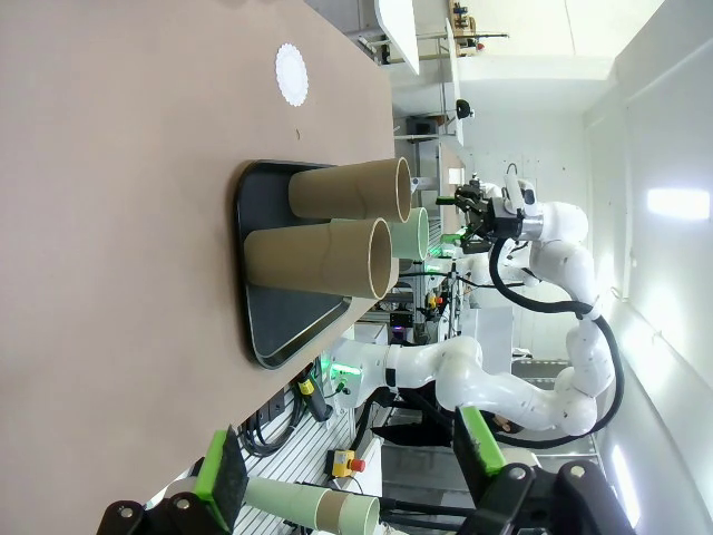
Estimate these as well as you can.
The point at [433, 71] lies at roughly 371 cm from the camera.
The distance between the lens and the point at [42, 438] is 21 cm.
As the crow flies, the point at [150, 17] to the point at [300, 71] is 31 cm.
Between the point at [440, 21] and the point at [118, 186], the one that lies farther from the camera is the point at [440, 21].
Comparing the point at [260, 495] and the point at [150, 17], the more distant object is the point at [260, 495].
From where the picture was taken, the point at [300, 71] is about 56 cm away.
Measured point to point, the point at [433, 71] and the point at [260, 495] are 406 cm apart.
